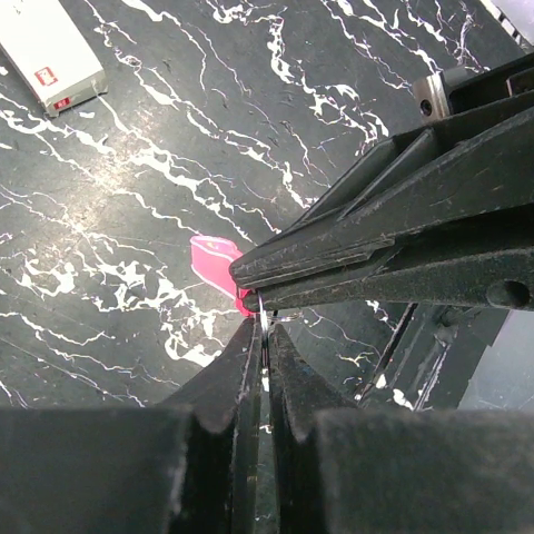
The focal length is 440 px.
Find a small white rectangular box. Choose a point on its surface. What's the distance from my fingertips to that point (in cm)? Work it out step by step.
Where the fingertips would meet: pixel (264, 325), depth ≈ 14.9 cm
Small white rectangular box: pixel (37, 33), depth ≈ 31.7 cm
Forward = object depth − fingertip depth = 31.7 − 14.9 = 16.8 cm
Right of the fingertips ≈ -17.0 cm
Down from the fingertips ≈ -19.3 cm
Distance = √(forward² + right² + down²) = √(16.8² + (-17.0)² + (-19.3)²) = 30.7 cm
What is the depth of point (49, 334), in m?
0.358
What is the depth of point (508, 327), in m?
0.551
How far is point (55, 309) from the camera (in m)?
0.359
